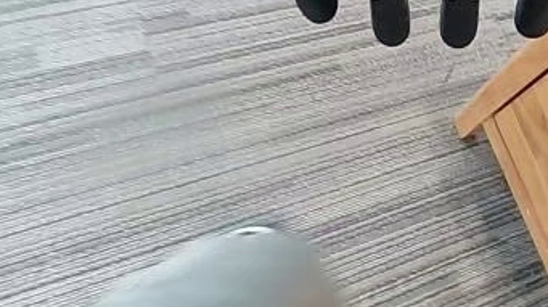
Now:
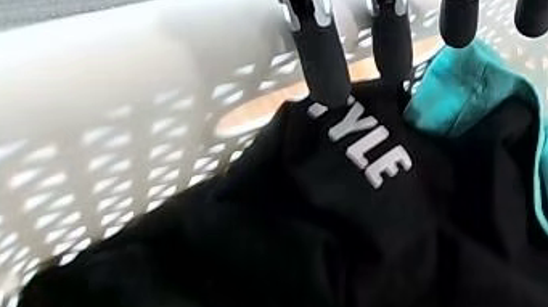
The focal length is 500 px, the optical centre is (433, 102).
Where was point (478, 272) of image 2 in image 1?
out of view
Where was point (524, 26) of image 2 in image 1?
on the gripper
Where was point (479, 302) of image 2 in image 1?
out of view
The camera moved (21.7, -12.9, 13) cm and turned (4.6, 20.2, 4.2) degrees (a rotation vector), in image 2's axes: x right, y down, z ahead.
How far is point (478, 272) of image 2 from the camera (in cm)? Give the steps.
Match in image 1: out of view, so can't triangulate
Estimated depth ≈ 24.9 cm
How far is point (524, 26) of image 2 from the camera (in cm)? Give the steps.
Match in image 1: it moves with the camera, so can't triangulate
Estimated depth ≈ 16.6 cm
